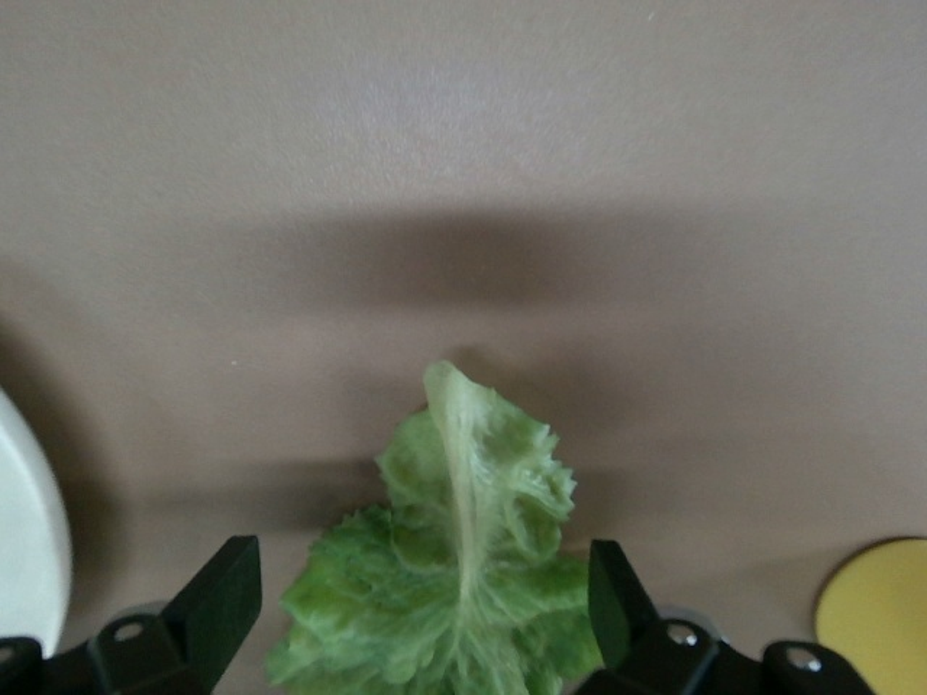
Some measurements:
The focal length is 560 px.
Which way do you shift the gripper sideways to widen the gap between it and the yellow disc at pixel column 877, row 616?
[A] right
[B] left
[B]
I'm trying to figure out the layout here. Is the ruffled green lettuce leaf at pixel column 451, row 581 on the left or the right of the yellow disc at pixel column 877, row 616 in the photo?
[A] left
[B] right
[A]
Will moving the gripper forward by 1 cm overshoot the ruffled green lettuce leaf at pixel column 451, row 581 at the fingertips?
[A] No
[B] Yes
[A]
